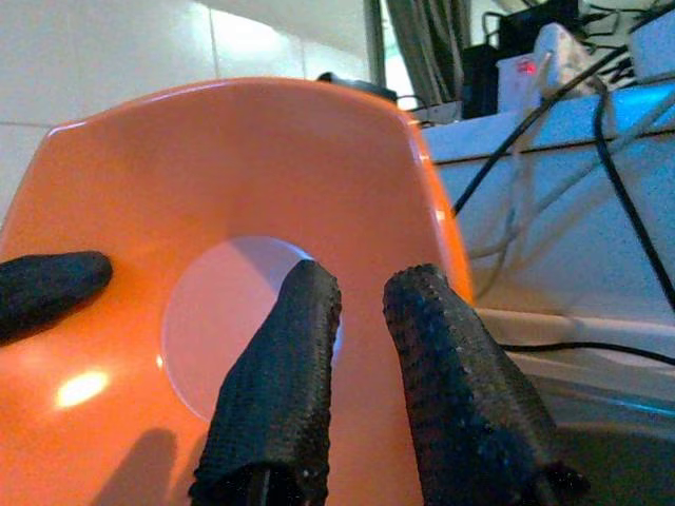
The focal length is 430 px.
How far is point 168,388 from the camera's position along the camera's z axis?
0.20 meters

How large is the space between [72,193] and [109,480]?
0.407 ft

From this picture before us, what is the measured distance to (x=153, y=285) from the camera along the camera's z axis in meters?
0.21

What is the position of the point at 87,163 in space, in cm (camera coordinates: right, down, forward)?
(-11.5, -3.9, 19.2)

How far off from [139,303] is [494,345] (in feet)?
0.61

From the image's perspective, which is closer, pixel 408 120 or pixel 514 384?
pixel 514 384

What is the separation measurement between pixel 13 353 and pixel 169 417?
0.07m

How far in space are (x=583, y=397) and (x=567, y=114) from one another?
0.761 ft

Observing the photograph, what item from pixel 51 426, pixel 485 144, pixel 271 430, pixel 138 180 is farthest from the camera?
pixel 485 144

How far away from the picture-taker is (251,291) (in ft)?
0.66

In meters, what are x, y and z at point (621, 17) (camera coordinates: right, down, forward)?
(0.265, -0.215, 0.388)

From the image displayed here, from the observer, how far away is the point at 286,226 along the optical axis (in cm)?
20.0

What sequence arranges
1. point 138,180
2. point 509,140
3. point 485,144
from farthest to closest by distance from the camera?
point 485,144
point 509,140
point 138,180

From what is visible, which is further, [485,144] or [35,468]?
[485,144]

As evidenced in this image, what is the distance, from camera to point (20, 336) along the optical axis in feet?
0.57

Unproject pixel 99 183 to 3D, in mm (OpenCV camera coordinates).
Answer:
(-111, -30, 195)

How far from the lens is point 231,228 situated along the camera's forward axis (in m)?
0.21

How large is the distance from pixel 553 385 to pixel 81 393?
1.119 ft

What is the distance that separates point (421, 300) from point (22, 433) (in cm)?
17.7

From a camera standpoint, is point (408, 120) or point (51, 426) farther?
point (51, 426)

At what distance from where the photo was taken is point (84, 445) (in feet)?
0.57

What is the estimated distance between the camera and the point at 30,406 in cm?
17.1

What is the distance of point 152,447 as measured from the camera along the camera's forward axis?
7.08 inches
